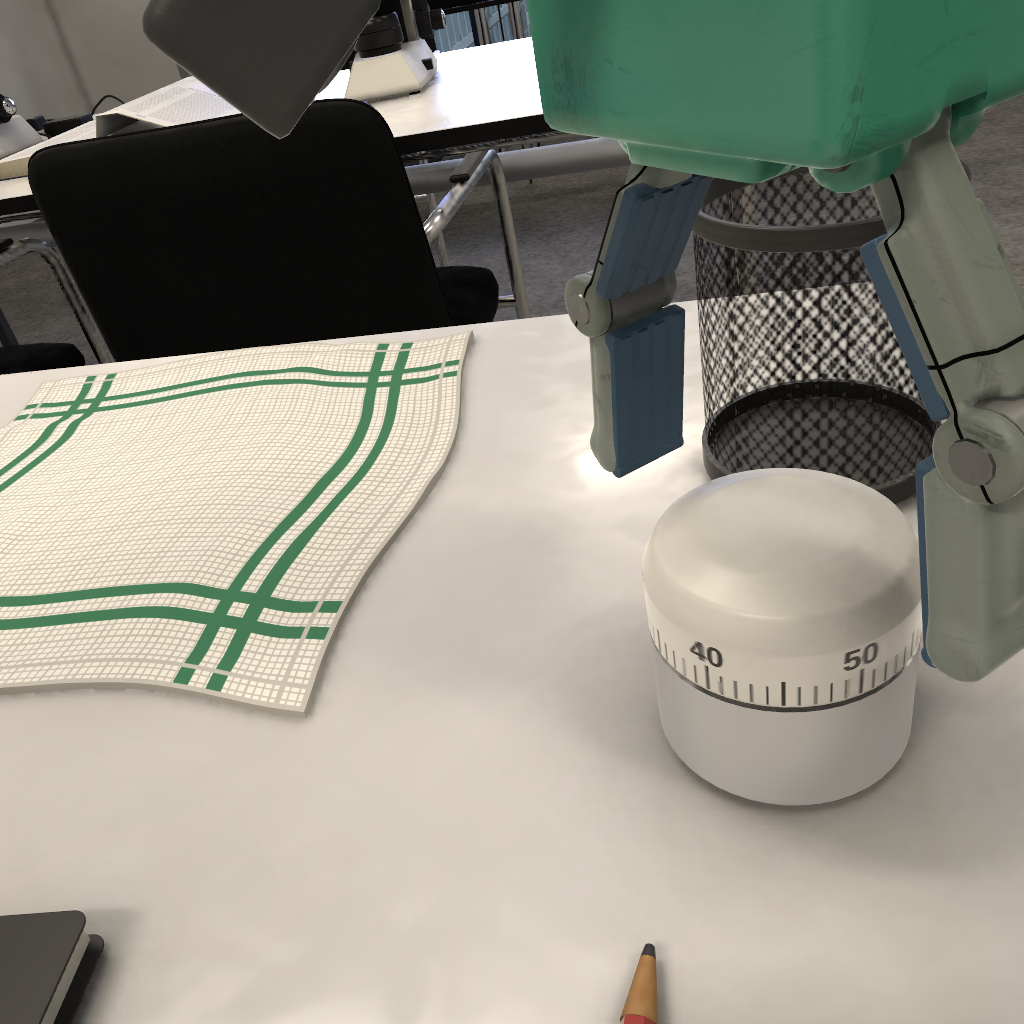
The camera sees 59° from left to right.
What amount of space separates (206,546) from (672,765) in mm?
205

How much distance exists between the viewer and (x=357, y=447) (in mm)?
395

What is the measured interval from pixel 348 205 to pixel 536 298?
1.655m

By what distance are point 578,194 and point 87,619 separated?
3369 millimetres

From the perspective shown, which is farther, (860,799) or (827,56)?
(860,799)

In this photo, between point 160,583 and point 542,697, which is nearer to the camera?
point 542,697

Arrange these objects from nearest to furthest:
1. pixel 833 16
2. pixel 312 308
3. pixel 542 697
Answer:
pixel 833 16 → pixel 542 697 → pixel 312 308

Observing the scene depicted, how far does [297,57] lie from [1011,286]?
0.108m

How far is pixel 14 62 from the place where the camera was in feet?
14.625

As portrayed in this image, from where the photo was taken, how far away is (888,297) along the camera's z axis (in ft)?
0.455

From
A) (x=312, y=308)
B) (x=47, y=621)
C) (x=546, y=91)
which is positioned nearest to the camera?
(x=546, y=91)

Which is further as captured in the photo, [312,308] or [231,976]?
[312,308]

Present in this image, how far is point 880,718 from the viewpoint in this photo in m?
0.197

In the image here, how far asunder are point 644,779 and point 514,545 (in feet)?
0.366

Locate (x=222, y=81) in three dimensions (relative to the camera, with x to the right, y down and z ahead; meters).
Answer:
(-0.038, -0.056, 0.118)

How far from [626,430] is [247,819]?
0.464ft

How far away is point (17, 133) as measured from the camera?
60.93 inches

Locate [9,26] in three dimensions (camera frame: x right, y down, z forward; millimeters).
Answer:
(-2470, -2387, 4439)

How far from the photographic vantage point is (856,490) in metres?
0.207

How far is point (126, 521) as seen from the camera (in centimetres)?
37.6

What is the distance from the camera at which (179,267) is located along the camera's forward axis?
1.061 m

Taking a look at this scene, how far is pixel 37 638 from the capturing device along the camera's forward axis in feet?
1.044

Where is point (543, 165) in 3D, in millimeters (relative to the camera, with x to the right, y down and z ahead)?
(56, -613, 1597)
